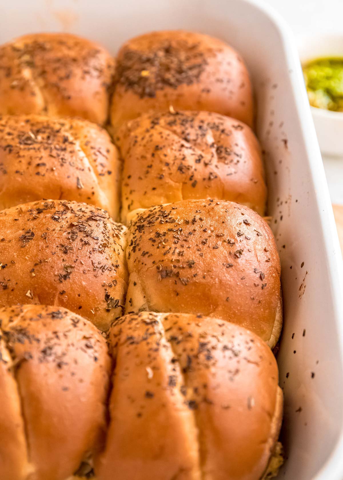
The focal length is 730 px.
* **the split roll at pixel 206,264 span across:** 6.0 centimetres
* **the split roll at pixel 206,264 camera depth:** 27.0 centimetres
